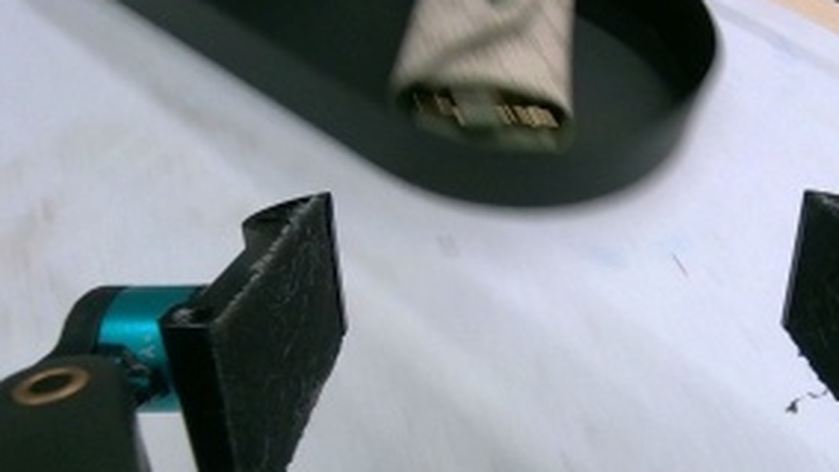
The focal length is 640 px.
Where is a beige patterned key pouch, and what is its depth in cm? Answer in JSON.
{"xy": [480, 75], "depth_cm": 21.6}
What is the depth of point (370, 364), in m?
0.177
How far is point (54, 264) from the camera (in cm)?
18.1
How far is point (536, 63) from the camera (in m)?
0.223
